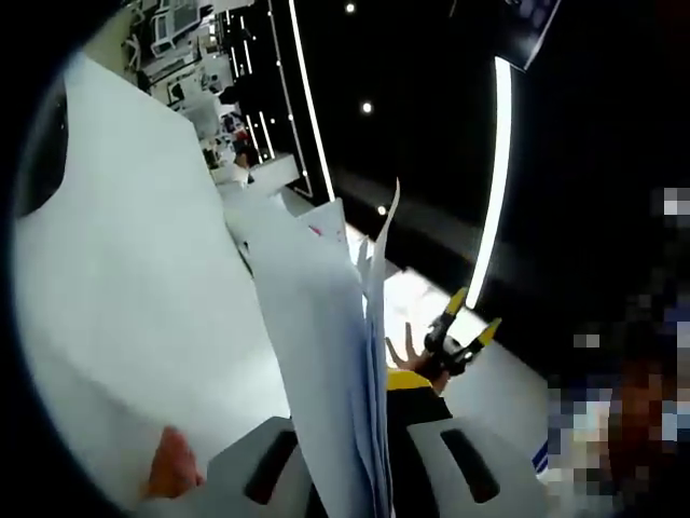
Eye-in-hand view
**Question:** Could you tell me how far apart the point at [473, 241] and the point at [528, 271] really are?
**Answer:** 81 centimeters

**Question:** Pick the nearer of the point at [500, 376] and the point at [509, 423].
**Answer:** the point at [509, 423]

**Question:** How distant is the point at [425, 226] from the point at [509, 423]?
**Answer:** 291 centimeters

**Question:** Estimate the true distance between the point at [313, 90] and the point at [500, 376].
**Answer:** 553 centimeters

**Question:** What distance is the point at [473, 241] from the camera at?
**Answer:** 259 centimeters

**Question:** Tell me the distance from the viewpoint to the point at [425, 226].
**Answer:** 318 centimeters

